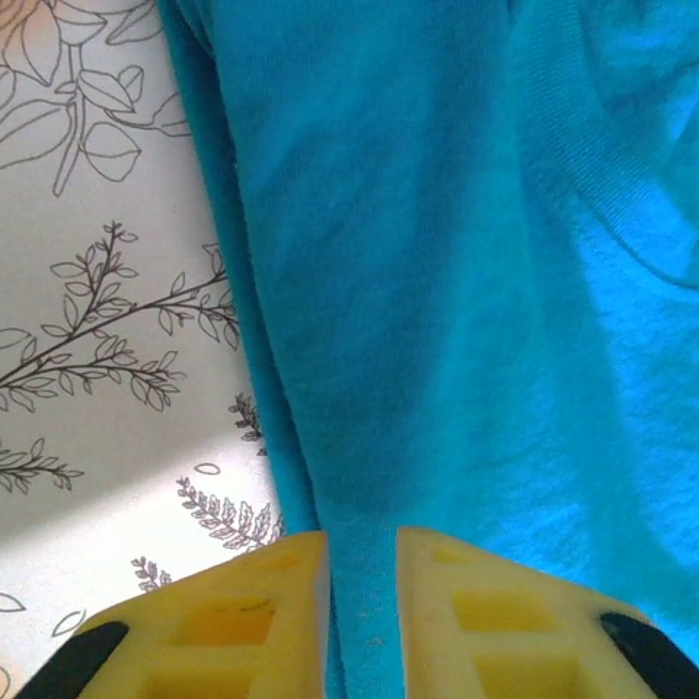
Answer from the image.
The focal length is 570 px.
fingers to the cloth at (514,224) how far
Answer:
It measures 0.072 m.
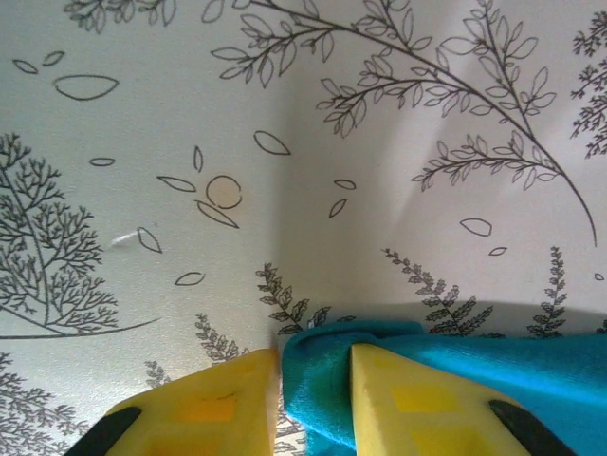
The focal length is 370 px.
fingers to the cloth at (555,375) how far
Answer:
It measures 0.062 m.
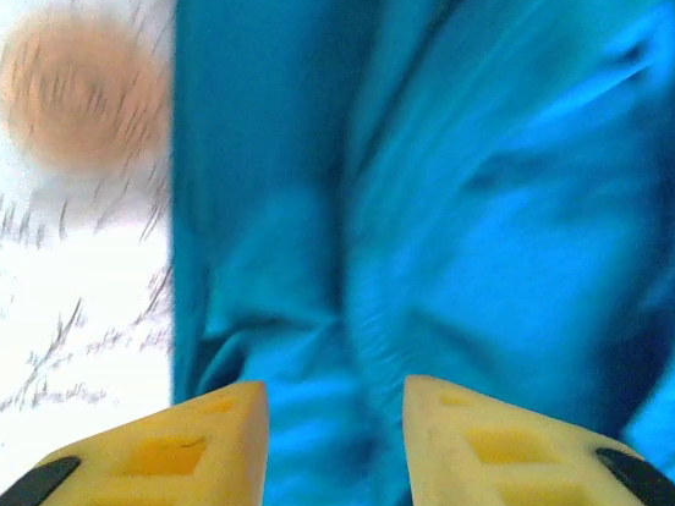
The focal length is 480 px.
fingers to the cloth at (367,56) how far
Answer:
It measures 0.095 m.
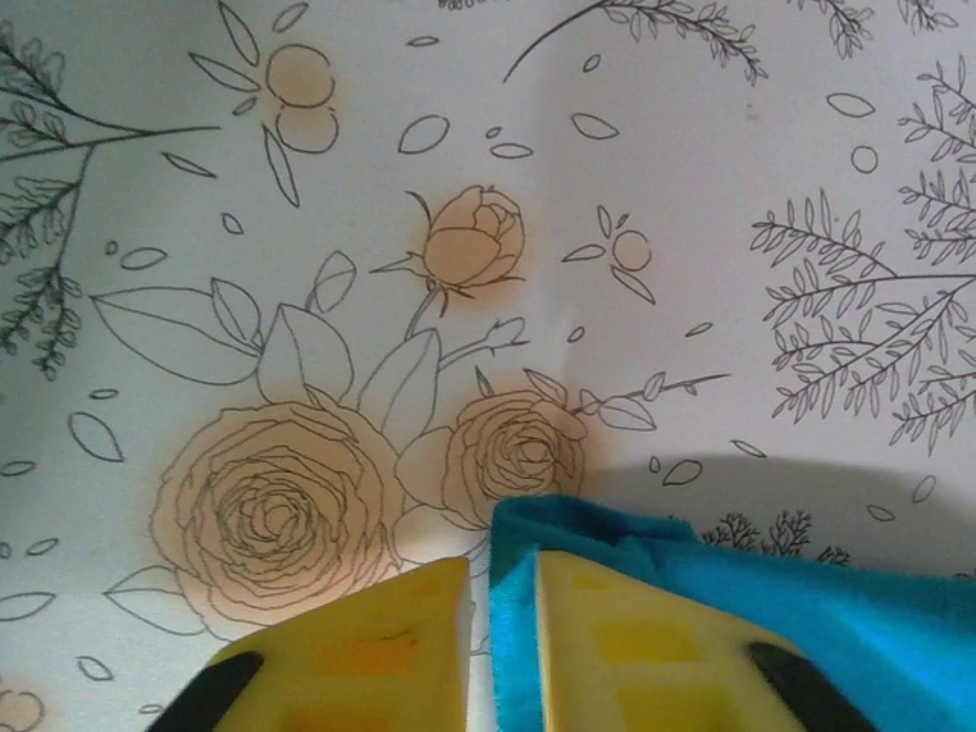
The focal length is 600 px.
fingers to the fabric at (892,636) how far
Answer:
It measures 0.078 m.
